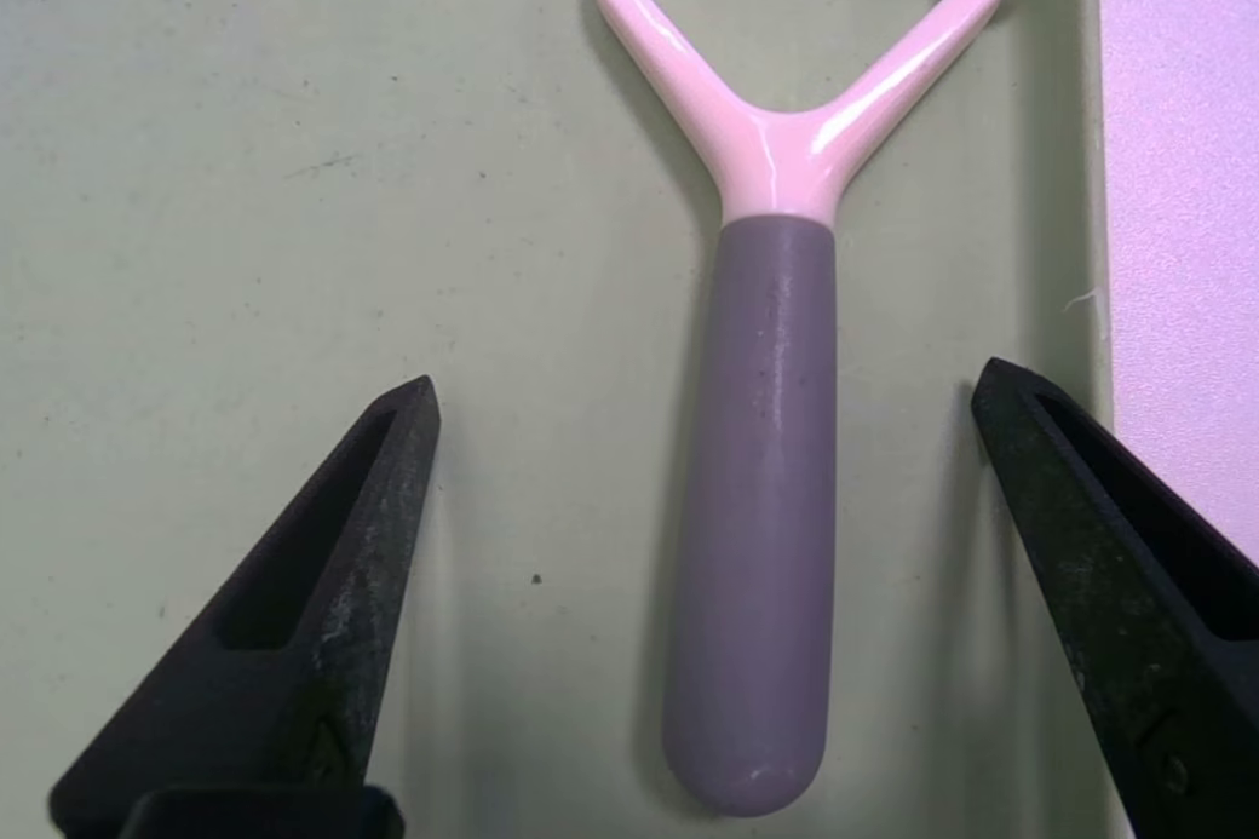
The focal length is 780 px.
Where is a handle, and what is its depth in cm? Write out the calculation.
Position in the image: (759, 529)
Endpoints: (738, 815), (778, 216)
Span in pixels = sqrt((778 - 738)**2 + (815 - 216)**2) = 600 px
Physical span ~ 8.2 cm
Depth = focal length * physical span / span in pixels = 780 * 8.2 / 600 = 10.7 cm
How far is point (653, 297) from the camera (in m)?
0.131
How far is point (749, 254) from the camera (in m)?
0.113
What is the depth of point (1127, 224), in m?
0.134
